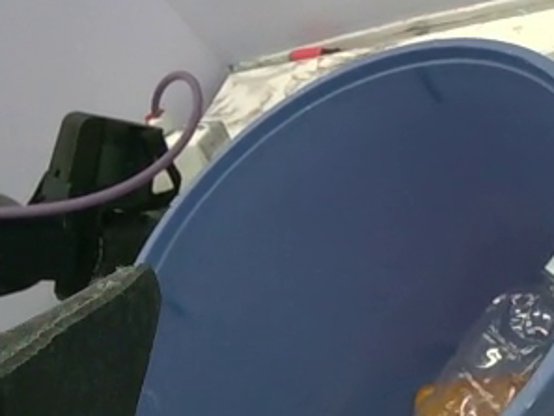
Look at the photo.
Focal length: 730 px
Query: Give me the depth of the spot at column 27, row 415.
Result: 4.1in
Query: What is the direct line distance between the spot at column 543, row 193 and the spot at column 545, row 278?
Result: 2.5in
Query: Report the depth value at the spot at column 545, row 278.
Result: 15.4in
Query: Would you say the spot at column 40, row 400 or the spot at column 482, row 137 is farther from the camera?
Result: the spot at column 482, row 137
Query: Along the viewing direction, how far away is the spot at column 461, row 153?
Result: 14.7in
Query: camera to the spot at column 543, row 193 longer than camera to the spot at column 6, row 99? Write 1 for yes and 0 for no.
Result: 0
